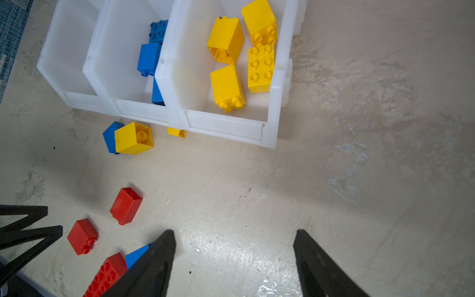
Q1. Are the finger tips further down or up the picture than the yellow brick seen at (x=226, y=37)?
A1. down

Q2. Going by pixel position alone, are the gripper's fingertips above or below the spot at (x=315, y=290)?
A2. above

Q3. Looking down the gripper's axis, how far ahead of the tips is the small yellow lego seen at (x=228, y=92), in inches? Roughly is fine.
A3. 5

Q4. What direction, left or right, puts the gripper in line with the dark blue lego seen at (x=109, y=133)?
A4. left

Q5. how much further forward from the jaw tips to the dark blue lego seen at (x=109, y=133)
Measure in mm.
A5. 193

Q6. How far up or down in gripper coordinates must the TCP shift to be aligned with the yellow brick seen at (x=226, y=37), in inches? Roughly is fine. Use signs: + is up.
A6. 4

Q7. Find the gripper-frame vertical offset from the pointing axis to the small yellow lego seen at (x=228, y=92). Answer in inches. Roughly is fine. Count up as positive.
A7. 2

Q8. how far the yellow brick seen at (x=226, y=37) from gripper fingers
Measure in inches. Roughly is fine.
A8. 8

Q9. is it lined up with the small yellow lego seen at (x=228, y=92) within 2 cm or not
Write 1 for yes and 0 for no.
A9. 0

